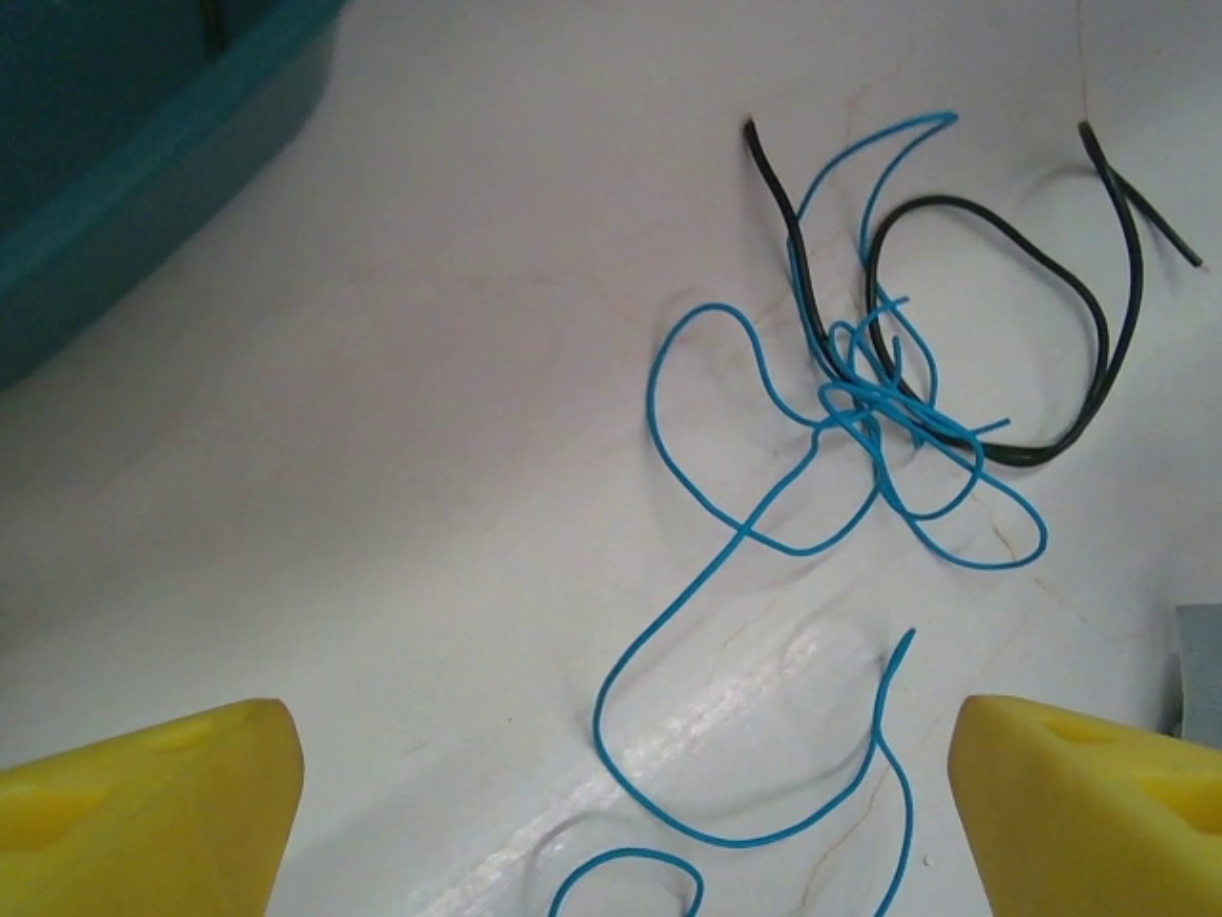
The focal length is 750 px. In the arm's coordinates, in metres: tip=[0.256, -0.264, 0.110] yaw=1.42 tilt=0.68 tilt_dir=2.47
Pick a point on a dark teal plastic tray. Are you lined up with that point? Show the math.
Dark teal plastic tray: at (138, 142)
Where the gripper would land, going straight down: (482, 653)
Error right in the picture ≈ -0.062 m
Error up in the picture ≈ 0.082 m
Picture right, in the arm's axes = (cos(yaw), sin(yaw)) = (cos(1.42), sin(1.42)) = (0.150, 0.989)
Picture up, in the arm's axes = (-sin(yaw), cos(yaw)) = (-0.989, 0.150)
Move = error right * picture right + error up * picture up = -0.062 * (0.150, 0.989) + 0.082 * (-0.989, 0.150) = (-0.090, -0.049) m
New position = tip + move = (0.256, -0.264) + (-0.090, -0.049) = (0.166, -0.313) m
Distance to move = sqrt((-0.090)^2 + (-0.049)^2) = 0.102 m
Lined up (within 0.02 m)? 0.102 >= 0.02, so no
